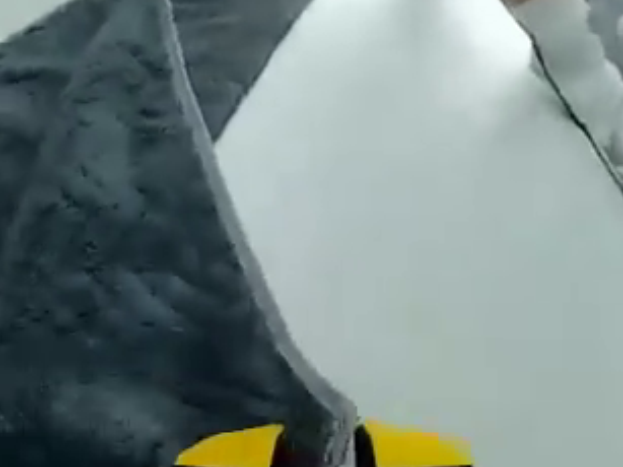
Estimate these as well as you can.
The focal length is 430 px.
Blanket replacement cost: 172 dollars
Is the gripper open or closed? Closed, pinching the fabric
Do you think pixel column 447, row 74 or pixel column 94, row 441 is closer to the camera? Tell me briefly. Should be pixel column 94, row 441.
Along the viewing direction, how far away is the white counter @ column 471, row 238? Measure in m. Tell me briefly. Looks like 0.245m.
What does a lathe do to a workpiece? Spins it so it can be shaped
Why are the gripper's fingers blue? They aren't blue; they're yellow
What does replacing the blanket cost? 172 dollars
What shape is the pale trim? A long, thin, slightly curved strip
